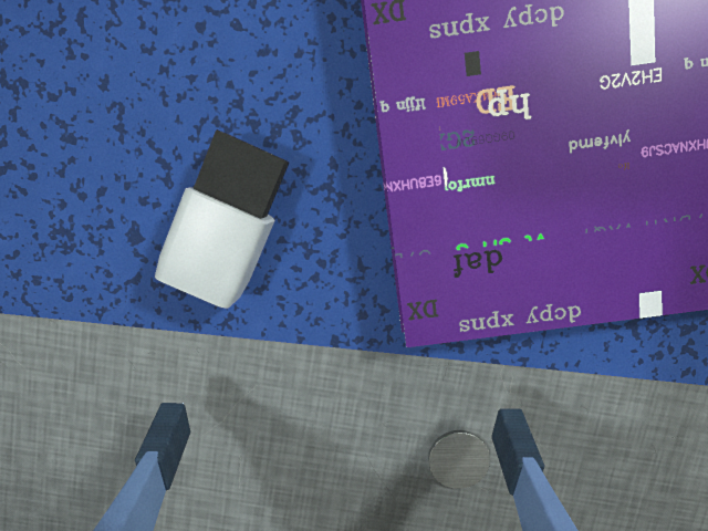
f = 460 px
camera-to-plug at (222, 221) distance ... 122 millimeters
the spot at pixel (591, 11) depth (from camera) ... 116 millimeters
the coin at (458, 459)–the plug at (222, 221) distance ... 106 millimeters
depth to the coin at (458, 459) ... 151 millimeters
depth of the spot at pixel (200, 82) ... 134 millimeters
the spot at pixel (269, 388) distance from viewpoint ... 150 millimeters
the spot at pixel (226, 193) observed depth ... 123 millimeters
